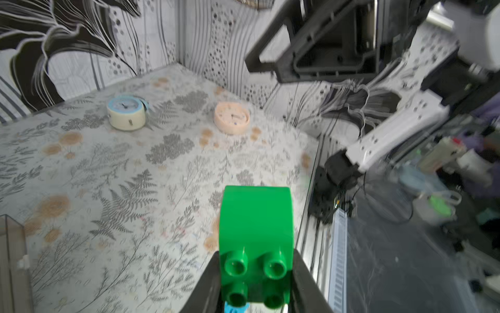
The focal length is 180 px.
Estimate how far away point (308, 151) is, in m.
0.686
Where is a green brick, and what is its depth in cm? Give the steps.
Pixel: (256, 228)
Edges: (219, 246), (293, 248)
Apparent size = √((293 − 219)² + (248 − 246)²) = 74 px
Physical size ≈ 3.1 cm
Depth = focal length × physical size ÷ apparent size = 180 × 3.1 ÷ 74 = 7.5 cm
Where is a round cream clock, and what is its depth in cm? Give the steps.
Pixel: (231, 115)
Edges: (213, 117), (249, 119)
Apparent size = √((249 − 213)² + (119 − 117)²) = 36 px
Physical size ≈ 13.1 cm
Depth = focal length × physical size ÷ apparent size = 180 × 13.1 ÷ 36 = 65.5 cm
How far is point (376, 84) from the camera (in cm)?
64.6
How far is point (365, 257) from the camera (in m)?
0.463
